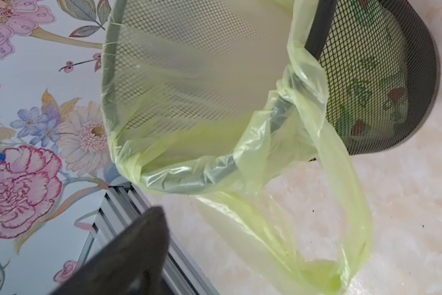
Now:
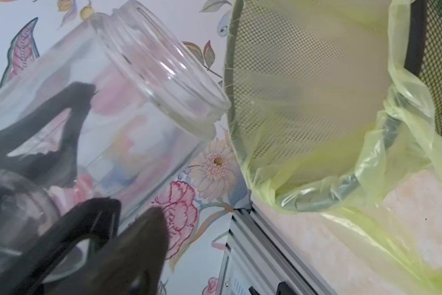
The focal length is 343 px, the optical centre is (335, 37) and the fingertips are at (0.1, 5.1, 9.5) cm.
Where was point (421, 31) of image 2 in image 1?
[329, 12]
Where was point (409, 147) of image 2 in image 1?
[298, 133]
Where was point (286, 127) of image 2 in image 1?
[175, 99]
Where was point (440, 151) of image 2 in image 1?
[327, 140]
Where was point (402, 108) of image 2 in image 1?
[295, 90]
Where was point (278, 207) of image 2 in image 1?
[144, 186]
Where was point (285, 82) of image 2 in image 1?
[184, 51]
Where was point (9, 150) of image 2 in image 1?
out of view
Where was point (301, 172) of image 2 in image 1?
[177, 148]
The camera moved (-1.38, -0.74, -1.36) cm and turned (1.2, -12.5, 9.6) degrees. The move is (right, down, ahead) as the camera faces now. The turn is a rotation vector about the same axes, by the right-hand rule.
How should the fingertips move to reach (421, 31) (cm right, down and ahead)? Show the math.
Same point in image 1: (329, 12)
Lens distortion: small
Corrected for the turn = (329, 12) rotated by (-1.2, 12.5, -9.6) degrees = (401, 14)
Parallax in x = 401 − 421 = -20 px
Pixels from centre = 401 − 335 = 66 px
Depth = (focal length × move right − pixels from centre × move ahead) ÷ parallax = (343 × (-1.38) − 66 × (-1.36)) ÷ (-20) = (-473.34 − (-89.76)) ÷ (-20) = -383.58 ÷ (-20) = 19.2 cm
Right of the camera = (x − centre x) × depth ÷ focal length = (421 − 335) × 19.2 ÷ 343 = 4.8 cm
Down from the camera = (y − centre y) × depth ÷ focal length = (31 − 37) × 19.2 ÷ 343 = -0.3 cm
From the fingertips = (right, down, depth) − fingertips = (4.8, -0.3, 19.2) − (0.1, 5.1, 9.5) = (4.7, -5.4, 9.7) cm
Between the fingers? no
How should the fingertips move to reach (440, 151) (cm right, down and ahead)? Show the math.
Same point in image 1: (327, 140)
Lens distortion: small, but non-square pixels can throw off triangulation
Depth ≈ 18.0 cm
Right of the camera ≈ 5.5 cm
Down from the camera ≈ 5.6 cm
From the fingertips = (right, down, depth) − fingertips = (5.5, 5.6, 18.0) − (0.1, 5.1, 9.5) = (5.4, 0.5, 8.5) cm
Between the fingers? no
